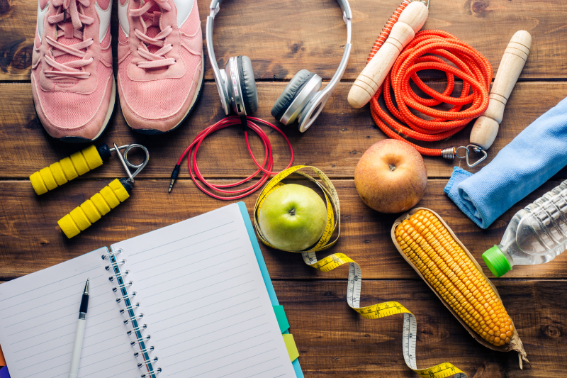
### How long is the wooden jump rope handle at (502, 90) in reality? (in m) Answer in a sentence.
It's about 0.143 meters long.

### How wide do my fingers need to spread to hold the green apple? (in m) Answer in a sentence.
It's about 0.071 meters across.

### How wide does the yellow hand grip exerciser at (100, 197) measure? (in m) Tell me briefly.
Approximately 0.077 meters.

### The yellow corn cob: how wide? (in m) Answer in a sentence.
It measures about 0.049 meters.

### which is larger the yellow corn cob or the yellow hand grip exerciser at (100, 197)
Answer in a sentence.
my pick is the yellow corn cob

